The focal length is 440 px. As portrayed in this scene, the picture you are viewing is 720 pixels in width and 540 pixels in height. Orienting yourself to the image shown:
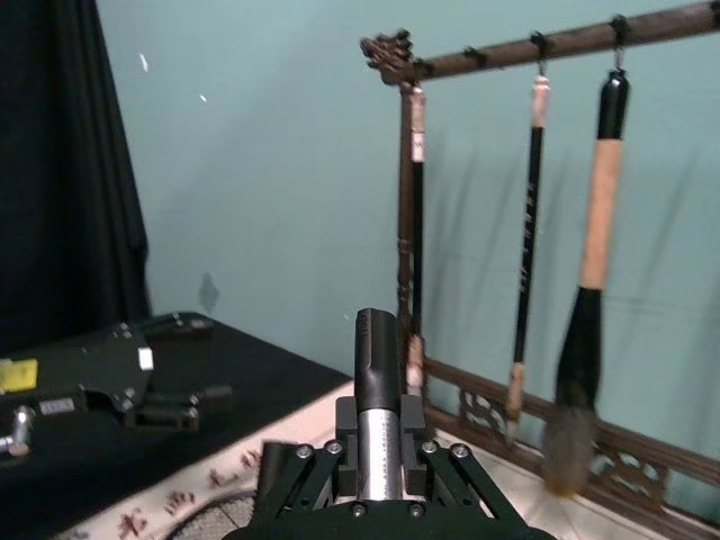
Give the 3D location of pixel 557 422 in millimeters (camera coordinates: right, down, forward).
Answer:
(124, 95, 273)

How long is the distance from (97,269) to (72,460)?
1.709ft

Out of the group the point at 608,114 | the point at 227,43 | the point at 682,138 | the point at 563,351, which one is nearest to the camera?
the point at 608,114

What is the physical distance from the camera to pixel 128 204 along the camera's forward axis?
34.40 inches

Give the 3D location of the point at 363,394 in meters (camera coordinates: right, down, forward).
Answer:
(0.002, 0.045, 0.160)

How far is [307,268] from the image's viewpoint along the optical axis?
0.62 m

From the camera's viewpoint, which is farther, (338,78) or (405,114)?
(338,78)

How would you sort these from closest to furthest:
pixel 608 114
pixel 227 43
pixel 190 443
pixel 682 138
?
pixel 608 114 → pixel 682 138 → pixel 190 443 → pixel 227 43

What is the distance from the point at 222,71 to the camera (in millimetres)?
649

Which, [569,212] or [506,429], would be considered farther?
[569,212]

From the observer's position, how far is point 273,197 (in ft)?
2.08

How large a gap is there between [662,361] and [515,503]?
0.536 feet

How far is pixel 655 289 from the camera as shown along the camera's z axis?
13.53 inches

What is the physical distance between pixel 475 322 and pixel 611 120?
0.859 ft

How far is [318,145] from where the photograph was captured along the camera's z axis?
559mm

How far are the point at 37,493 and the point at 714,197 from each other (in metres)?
0.59

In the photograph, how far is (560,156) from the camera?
0.37 meters

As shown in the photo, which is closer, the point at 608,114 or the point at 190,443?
the point at 608,114

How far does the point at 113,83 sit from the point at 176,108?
8.46 inches

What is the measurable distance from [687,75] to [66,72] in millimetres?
932

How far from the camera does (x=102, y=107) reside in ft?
2.73

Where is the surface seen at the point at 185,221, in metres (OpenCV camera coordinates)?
(-0.314, -0.090, 0.807)

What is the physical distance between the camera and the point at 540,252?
1.307 ft
